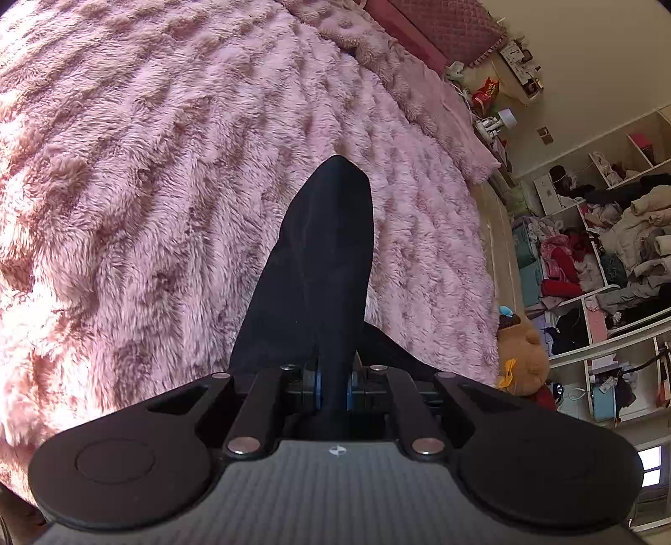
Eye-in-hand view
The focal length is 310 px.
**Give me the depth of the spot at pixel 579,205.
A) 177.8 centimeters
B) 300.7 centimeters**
A) 177.8 centimeters

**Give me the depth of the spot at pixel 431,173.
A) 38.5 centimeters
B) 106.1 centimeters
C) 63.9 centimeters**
C) 63.9 centimeters

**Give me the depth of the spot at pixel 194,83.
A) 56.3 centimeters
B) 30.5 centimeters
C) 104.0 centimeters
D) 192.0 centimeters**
B) 30.5 centimeters

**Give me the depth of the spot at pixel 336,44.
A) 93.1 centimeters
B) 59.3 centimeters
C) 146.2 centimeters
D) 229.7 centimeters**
B) 59.3 centimeters

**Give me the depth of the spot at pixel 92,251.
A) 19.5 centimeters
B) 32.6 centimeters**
A) 19.5 centimeters

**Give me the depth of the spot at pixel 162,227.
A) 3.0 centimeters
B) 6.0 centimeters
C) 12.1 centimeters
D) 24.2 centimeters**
D) 24.2 centimeters

